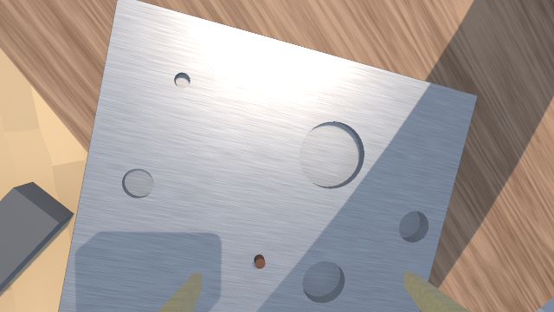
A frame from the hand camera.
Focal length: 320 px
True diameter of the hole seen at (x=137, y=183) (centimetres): 1.6
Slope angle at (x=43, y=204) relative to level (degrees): 89
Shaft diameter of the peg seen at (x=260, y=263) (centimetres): 0.6
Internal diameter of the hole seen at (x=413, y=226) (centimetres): 2.0
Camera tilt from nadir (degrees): 11
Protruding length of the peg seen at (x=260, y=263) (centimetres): 0.6
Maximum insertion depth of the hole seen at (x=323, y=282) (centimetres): 0.8
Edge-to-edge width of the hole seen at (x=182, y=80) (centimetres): 0.8
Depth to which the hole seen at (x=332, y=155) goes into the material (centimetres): 0.7
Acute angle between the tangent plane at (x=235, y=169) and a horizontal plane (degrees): 0
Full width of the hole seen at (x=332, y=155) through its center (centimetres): 4.0
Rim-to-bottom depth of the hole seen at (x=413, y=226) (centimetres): 0.9
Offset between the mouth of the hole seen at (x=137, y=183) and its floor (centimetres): 0.5
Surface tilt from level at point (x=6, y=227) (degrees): 0
